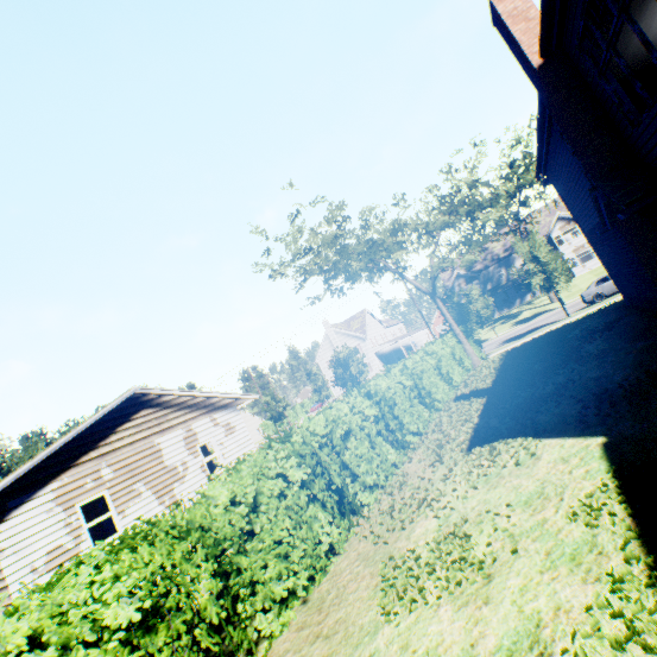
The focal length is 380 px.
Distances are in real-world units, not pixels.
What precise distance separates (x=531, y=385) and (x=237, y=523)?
9492mm

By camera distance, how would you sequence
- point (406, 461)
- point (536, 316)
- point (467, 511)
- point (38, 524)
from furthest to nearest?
point (536, 316) → point (38, 524) → point (406, 461) → point (467, 511)

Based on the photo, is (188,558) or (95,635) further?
(188,558)

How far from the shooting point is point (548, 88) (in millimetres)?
7673

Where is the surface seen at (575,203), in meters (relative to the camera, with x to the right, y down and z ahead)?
(9.78, -4.93, 14.39)

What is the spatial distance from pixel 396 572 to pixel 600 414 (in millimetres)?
4844

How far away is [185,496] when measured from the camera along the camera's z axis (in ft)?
52.2

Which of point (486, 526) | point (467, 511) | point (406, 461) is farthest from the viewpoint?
point (406, 461)

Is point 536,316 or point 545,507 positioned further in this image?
point 536,316

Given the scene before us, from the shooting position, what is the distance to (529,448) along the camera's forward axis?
7203mm

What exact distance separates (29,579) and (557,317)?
114 ft

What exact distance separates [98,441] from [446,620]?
1399 cm

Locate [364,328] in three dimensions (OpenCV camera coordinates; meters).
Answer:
(6.12, -0.06, 63.00)

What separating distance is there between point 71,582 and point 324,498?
166 inches

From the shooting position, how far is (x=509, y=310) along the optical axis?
53274 mm

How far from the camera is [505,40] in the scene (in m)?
8.61

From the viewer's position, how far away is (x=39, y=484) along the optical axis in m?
12.5

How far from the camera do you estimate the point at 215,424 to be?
1860 centimetres

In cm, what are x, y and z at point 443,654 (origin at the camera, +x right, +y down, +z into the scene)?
(117, 327, 385)

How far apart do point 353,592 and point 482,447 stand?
4.43 meters

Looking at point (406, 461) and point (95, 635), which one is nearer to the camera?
point (95, 635)

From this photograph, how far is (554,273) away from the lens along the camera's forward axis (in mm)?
27116

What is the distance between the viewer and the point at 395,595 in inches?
204
